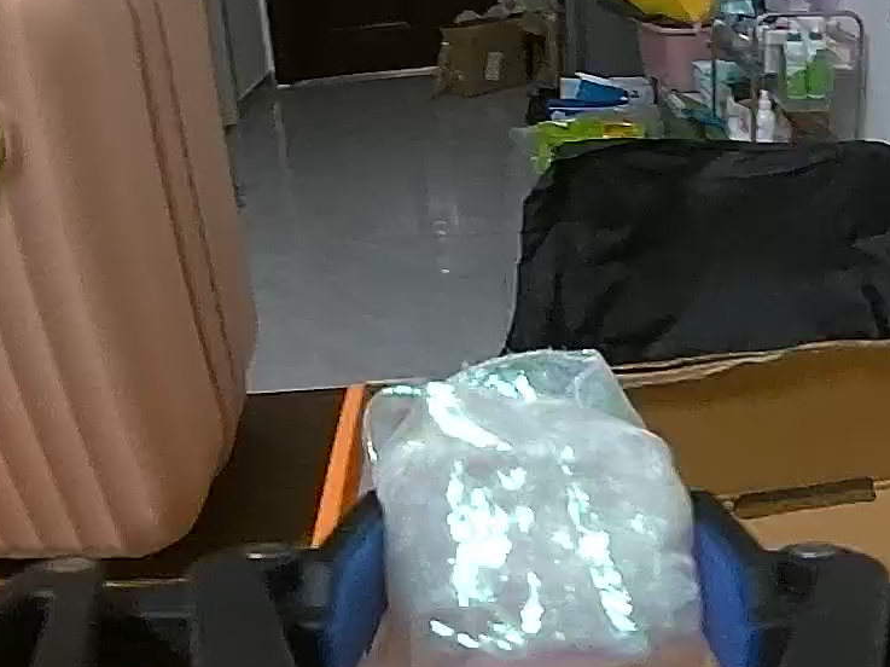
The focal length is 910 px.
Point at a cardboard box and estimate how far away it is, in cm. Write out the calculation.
Position in the image: (482, 56)
Endpoints: (439, 63), (530, 52)
Size in the image = √((530 − 439)² + (63 − 52)²) = 92 px
True size ≈ 41.1 cm
Distance from the camera = focal length × true size / size in the image = 910 × 41.1 / 92 = 406.5 cm
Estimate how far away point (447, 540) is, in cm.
12.3
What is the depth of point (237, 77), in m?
3.977
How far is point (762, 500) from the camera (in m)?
0.334
